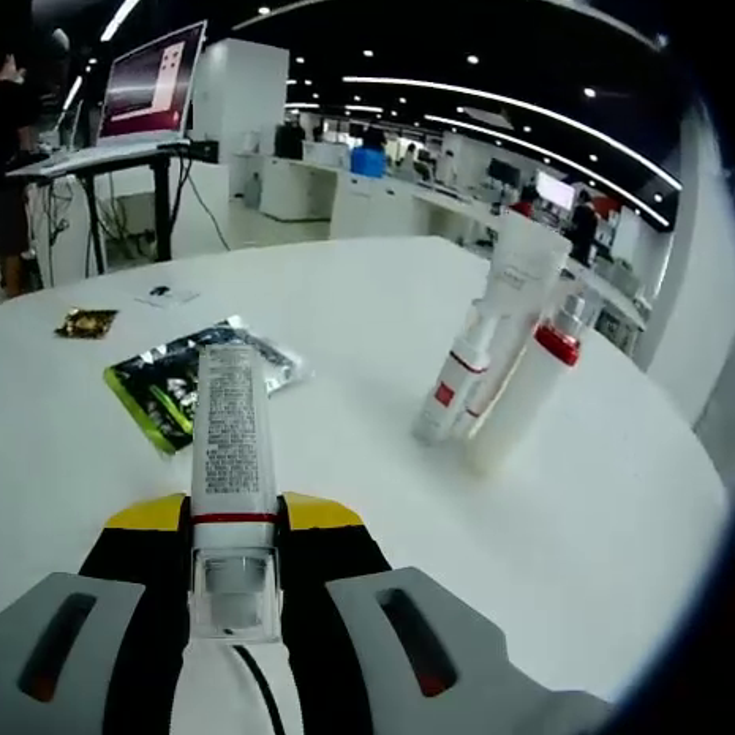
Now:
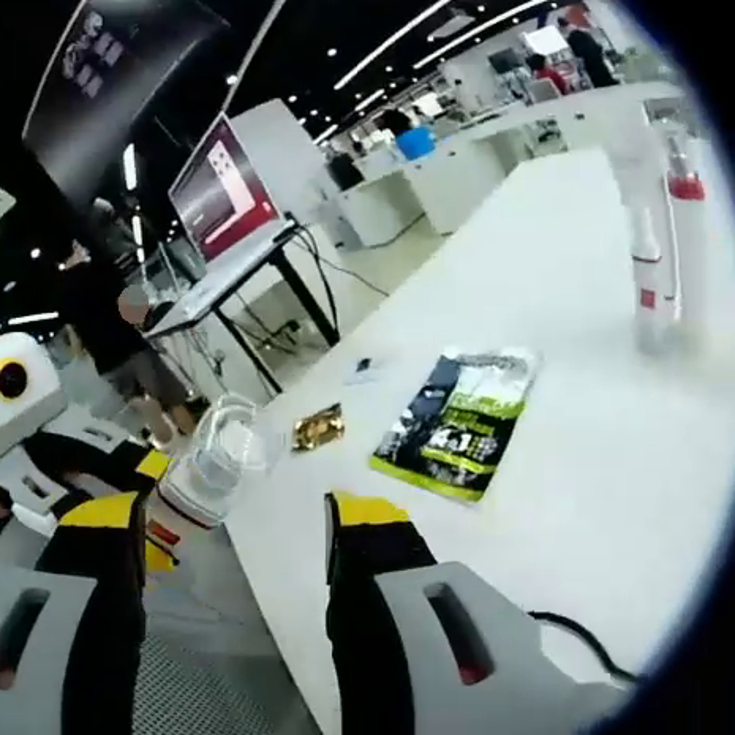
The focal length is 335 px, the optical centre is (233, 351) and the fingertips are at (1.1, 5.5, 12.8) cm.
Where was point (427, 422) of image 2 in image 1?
[172, 365]
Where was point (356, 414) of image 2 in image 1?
[124, 328]
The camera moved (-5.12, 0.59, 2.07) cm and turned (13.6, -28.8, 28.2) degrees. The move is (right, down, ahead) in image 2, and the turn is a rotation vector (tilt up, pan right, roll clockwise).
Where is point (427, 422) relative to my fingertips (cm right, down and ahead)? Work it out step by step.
Match in image 1: (172, 365)
Lens distortion: too large to triangulate
Depth by eye ≈ 24.7 cm
Right of the camera ≈ 16.6 cm
Down from the camera ≈ 6.1 cm
From the fingertips = (right, down, depth) - fingertips = (16.6, 6.1, 24.7) - (1.1, 5.5, 12.8) = (15.5, 0.6, 11.9) cm
Between the fingers? no
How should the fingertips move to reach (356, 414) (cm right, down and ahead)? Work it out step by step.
Match in image 1: (124, 328)
Lens distortion: too large to triangulate
Depth by eye ≈ 33.1 cm
Right of the camera ≈ 12.9 cm
Down from the camera ≈ 6.7 cm
From the fingertips = (right, down, depth) - fingertips = (12.9, 6.7, 33.1) - (1.1, 5.5, 12.8) = (11.8, 1.2, 20.3) cm
Between the fingers? no
